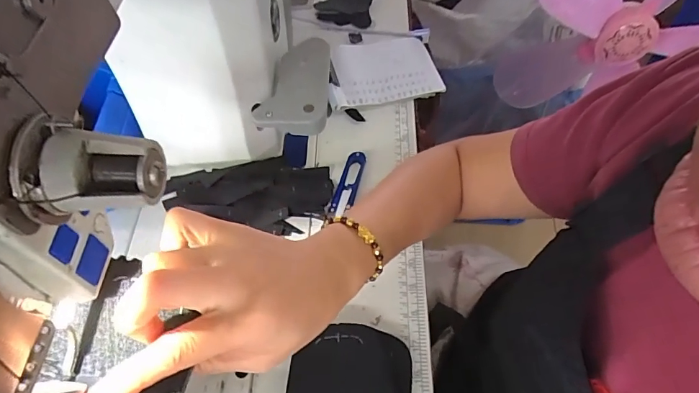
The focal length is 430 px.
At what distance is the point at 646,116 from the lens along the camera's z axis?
0.788 feet

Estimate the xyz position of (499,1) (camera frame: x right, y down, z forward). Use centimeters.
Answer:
(19.8, -25.8, 56.4)

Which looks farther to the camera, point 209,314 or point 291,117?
point 291,117

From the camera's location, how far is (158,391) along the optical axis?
7.74 inches

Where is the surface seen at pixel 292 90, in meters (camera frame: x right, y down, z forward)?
(-0.054, -0.101, 0.406)

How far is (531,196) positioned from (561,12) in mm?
292

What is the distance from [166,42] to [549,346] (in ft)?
1.159

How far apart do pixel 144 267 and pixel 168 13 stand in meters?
0.216

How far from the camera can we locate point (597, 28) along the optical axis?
524 millimetres

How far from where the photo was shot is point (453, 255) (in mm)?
655

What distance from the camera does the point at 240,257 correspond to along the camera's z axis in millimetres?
217

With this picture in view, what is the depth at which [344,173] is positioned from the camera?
0.474m

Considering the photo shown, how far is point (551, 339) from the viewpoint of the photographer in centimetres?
24.8

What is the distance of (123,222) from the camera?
44.2cm

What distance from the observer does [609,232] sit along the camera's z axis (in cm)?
23.6

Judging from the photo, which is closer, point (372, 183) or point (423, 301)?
point (423, 301)

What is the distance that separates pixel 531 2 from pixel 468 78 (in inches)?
9.01

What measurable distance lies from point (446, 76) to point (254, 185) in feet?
1.520

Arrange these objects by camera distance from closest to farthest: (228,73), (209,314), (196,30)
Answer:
1. (209,314)
2. (196,30)
3. (228,73)

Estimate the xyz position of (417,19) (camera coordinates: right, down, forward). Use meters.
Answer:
(0.105, -0.277, 0.665)

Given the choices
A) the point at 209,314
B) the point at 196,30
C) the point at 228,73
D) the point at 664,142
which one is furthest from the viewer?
the point at 228,73

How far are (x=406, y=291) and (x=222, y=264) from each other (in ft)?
0.772

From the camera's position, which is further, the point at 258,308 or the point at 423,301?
the point at 423,301
